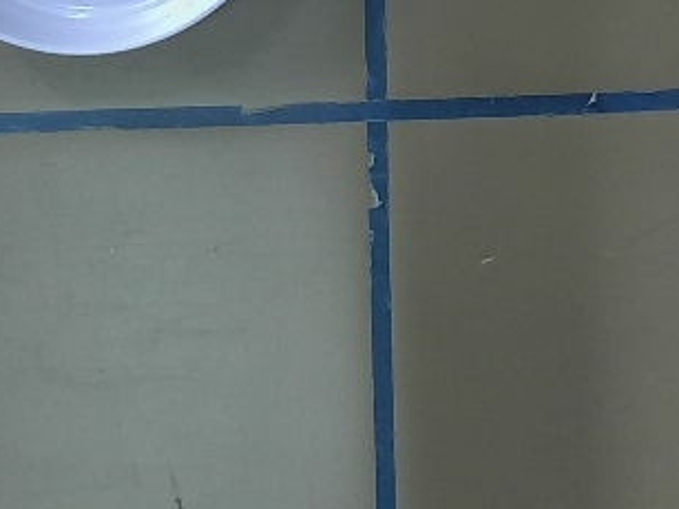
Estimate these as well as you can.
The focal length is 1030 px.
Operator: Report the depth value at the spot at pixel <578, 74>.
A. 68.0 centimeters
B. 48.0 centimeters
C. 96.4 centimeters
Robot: B
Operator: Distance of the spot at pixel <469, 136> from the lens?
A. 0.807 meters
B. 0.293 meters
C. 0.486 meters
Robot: C
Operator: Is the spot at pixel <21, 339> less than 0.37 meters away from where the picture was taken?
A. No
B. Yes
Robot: A
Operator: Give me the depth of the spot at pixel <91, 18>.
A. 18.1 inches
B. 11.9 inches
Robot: A
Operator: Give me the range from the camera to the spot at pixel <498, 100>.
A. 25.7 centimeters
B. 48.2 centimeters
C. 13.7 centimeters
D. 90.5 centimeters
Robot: B
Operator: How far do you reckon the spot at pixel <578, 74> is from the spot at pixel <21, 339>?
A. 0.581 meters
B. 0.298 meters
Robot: B
